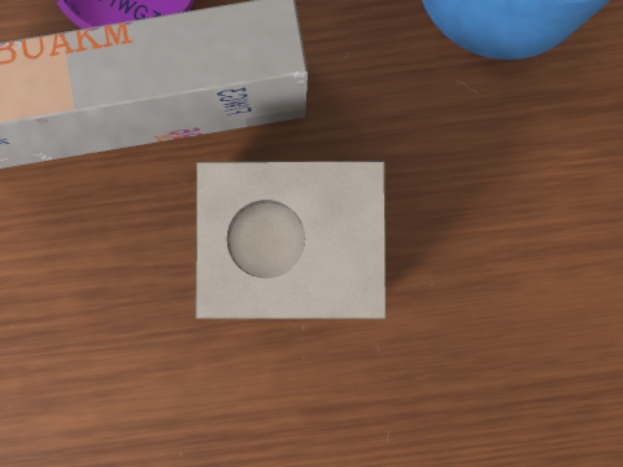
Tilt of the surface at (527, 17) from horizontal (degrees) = 90
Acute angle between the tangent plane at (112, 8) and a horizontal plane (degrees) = 0
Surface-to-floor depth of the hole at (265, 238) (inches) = 0.6
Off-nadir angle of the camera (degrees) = 3
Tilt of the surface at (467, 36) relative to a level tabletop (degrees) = 90
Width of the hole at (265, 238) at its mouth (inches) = 1.2
